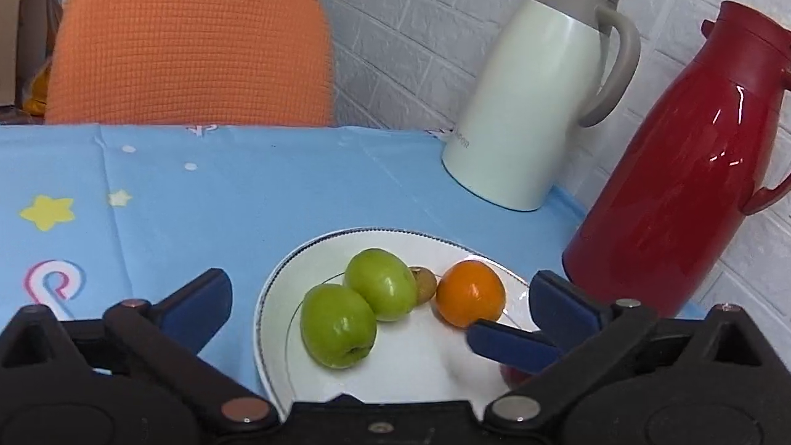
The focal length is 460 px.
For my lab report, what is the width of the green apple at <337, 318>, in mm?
I'd put it at 37 mm.
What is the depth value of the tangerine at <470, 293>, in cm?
That's 26 cm.
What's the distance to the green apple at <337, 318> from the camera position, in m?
Close to 0.21 m.
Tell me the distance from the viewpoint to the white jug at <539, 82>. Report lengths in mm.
Close to 421 mm.
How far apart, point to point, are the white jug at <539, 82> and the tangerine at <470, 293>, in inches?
I'd say 10 in.
